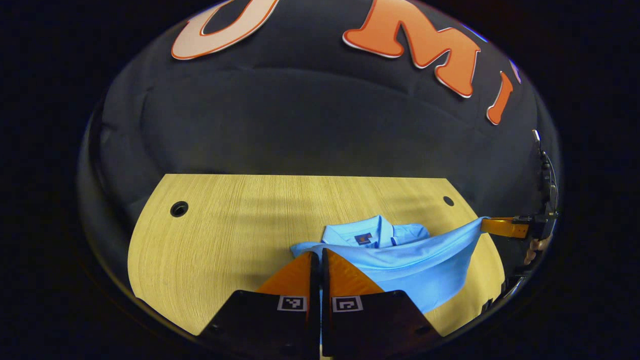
### Estimate the real-world distance between pixel (260, 192) and pixel (190, 214). Answer in cm. Digits only.
20.7

### Of pixel (344, 97) and pixel (208, 200), which lies nearer to the camera?
pixel (344, 97)

### What's the length of the vector from pixel (331, 209) to pixel (344, 97) in cm? Digits only.
29.9

